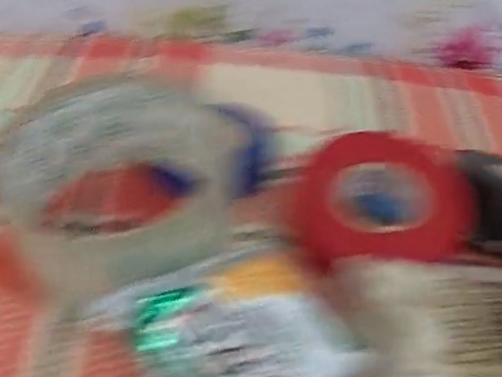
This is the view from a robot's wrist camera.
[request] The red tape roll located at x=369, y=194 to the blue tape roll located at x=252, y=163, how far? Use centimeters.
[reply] 5.3 centimeters
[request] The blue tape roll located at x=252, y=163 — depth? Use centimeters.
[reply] 27.1 centimeters
